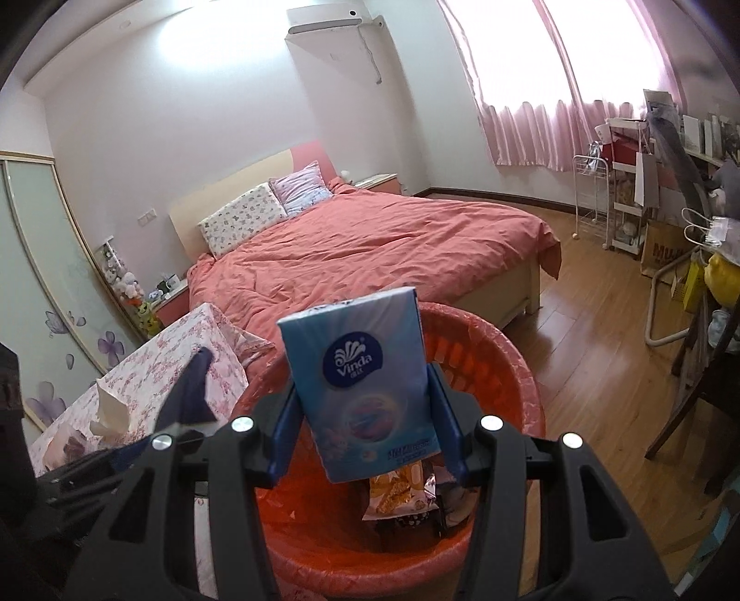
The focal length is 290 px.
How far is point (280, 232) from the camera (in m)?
1.894
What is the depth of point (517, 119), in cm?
165.0
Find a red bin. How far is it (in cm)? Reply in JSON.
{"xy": [527, 398], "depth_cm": 16.8}
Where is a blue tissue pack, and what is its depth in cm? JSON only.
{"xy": [356, 384], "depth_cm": 9.5}
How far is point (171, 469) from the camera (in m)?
0.051
